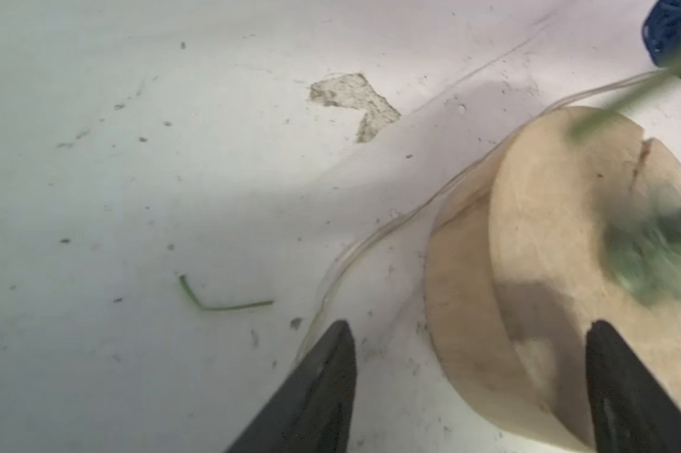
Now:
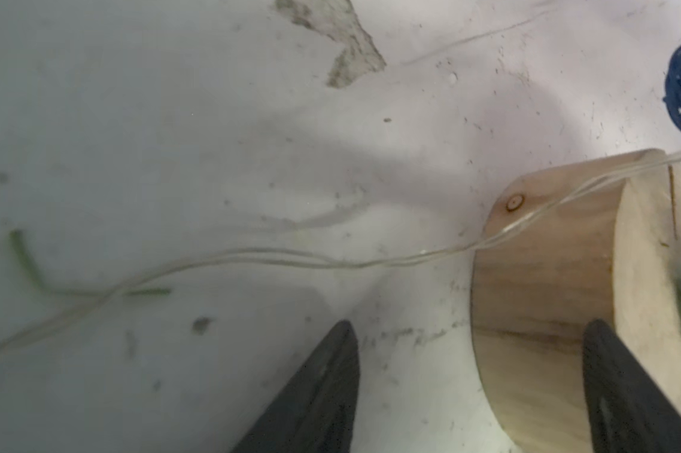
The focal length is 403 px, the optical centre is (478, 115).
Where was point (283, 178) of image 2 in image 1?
[336, 216]
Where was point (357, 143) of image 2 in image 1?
[387, 178]
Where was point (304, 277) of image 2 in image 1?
[362, 283]
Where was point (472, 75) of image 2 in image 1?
[479, 101]
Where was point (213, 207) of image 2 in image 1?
[291, 243]
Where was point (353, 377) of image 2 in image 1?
on the gripper
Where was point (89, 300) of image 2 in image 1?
[227, 313]
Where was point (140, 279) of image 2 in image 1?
[254, 296]
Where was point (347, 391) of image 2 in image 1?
on the gripper
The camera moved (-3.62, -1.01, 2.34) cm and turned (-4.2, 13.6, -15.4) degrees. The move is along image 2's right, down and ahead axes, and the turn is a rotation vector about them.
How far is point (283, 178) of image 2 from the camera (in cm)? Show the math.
Same point in image 1: (336, 216)
Lens distortion: small
Corrected for the turn = (336, 216) rotated by (4.2, -13.6, 15.4) degrees = (198, 137)
Parallax in x = 198 - 283 = -85 px
Pixels from centre = 198 - 478 = -280 px
Depth = (focal length * move right - pixels from centre * move ahead) / parallax = (403 * (-3.62) - (-280) * 2.34) / (-85) = (-1458.86 - (-655.2)) / (-85) = -803.66 / (-85) = 9.5 cm
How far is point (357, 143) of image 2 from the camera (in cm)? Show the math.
Same point in image 1: (387, 178)
Lens distortion: small
Corrected for the turn = (387, 178) rotated by (4.2, -13.6, 15.4) degrees = (270, 110)
Parallax in x = 270 - 357 = -87 px
Pixels from centre = 270 - 478 = -208 px
Depth = (focal length * move right - pixels from centre * move ahead) / parallax = (403 * (-3.62) - (-208) * 2.34) / (-87) = (-1458.86 - (-486.72)) / (-87) = -972.14 / (-87) = 11.2 cm
